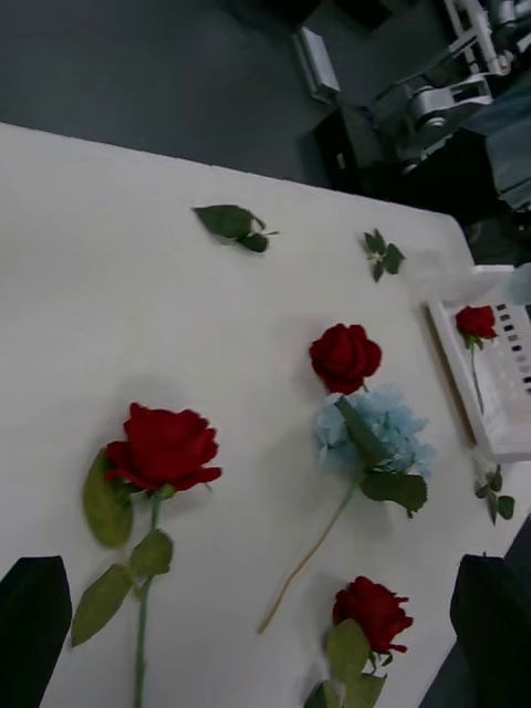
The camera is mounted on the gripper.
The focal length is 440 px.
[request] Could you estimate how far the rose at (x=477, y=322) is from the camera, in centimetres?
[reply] The depth is 89.8 cm.
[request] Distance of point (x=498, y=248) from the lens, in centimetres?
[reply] About 368.2 cm from the camera.
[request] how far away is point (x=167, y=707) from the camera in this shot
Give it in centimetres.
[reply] About 33.9 cm.
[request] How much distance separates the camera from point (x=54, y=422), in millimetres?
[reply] 345 mm from the camera.
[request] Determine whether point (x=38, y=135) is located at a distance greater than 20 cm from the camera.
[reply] Yes
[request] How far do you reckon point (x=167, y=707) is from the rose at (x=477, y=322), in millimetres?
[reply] The distance is about 839 mm.
